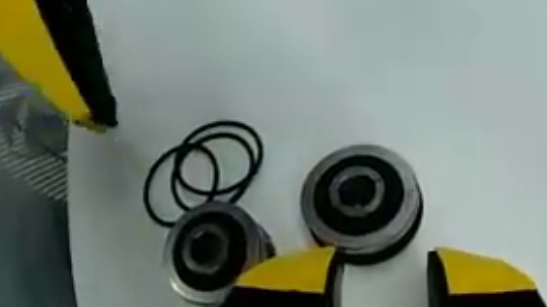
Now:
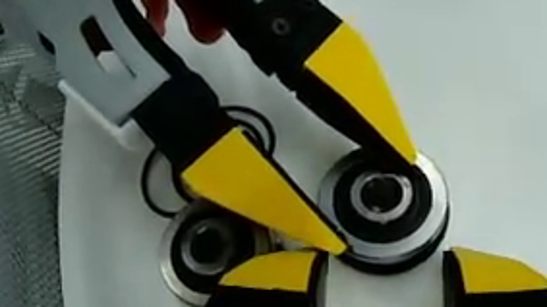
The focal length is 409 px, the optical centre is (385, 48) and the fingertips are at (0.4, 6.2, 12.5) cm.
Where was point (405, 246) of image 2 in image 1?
[379, 237]
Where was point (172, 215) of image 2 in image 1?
[173, 224]
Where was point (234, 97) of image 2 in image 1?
[222, 112]
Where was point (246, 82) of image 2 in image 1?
[232, 95]
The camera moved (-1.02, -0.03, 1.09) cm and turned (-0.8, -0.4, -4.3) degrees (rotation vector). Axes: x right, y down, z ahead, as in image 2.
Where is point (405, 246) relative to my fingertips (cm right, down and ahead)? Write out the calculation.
Same point in image 1: (379, 237)
Lens distortion: large, but it mostly cancels out here
With the camera's turn undone = (379, 237) rotated by (0.8, 0.4, 4.3) degrees = (368, 229)
Disparity in x = 368 - 405 = -37 px
Pixels from centre = 368 - 385 = -17 px
Depth = (focal length * move right - pixels from centre * move ahead) / disparity = (409 * (-1.02) - (-17) * 1.09) / (-37) = (-417.18 - (-18.53)) / (-37) = -398.65 / (-37) = 10.8 cm
Right of the camera ~ 0.6 cm
Down from the camera ~ 5.7 cm
Offset = (right, down, depth) - fingertips = (0.6, 5.7, 10.8) - (0.4, 6.2, 12.5) = (0.2, -0.5, -1.7) cm
Between the fingers? yes
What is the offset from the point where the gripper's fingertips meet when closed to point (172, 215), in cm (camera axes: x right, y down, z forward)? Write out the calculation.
Same point in image 1: (173, 224)
Lens distortion: too large to triangulate
Depth ~ 13.8 cm
Right of the camera ~ -8.5 cm
Down from the camera ~ 6.7 cm
Offset = (right, down, depth) - fingertips = (-8.5, 6.7, 13.8) - (0.4, 6.2, 12.5) = (-8.9, 0.5, 1.3) cm
Between the fingers? no
